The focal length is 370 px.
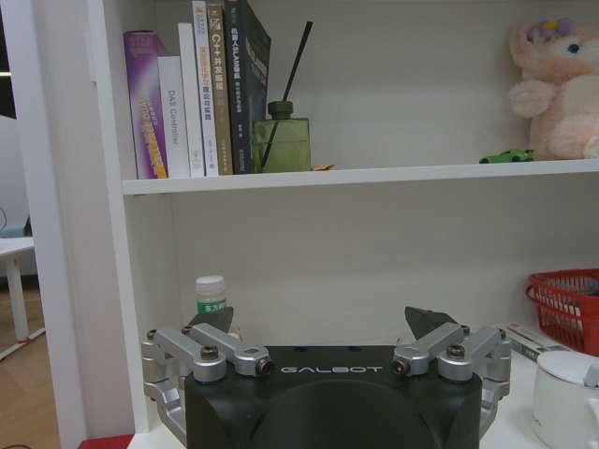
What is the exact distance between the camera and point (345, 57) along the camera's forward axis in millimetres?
708

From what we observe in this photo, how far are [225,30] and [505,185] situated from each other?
622 mm

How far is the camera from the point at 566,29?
0.660 meters

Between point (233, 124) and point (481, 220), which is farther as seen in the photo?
point (481, 220)

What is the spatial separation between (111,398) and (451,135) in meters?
0.880

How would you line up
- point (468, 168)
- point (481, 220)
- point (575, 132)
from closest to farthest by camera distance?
1. point (468, 168)
2. point (575, 132)
3. point (481, 220)

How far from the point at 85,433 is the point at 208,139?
66.2cm

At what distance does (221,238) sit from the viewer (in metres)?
0.729

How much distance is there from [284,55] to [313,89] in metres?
0.083

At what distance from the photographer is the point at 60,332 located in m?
0.720

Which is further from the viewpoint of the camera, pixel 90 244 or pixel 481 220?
pixel 481 220

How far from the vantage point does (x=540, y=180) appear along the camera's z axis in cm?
75.3

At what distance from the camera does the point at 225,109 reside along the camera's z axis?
51.7 cm

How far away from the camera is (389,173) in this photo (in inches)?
19.52

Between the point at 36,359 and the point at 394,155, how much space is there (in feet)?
9.289

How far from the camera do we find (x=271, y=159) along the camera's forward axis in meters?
0.598

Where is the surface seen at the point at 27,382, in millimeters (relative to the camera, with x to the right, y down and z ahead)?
(-1626, 910, 2187)

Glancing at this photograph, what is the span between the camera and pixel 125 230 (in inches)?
18.60

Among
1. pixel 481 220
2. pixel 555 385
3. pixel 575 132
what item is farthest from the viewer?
pixel 481 220

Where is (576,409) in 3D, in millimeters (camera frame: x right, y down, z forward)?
(310, 202, 412)

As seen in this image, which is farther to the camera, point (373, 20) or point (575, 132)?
point (373, 20)

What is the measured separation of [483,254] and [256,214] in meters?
0.485

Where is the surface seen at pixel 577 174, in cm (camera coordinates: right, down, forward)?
(58.7, -11.7, 77.2)
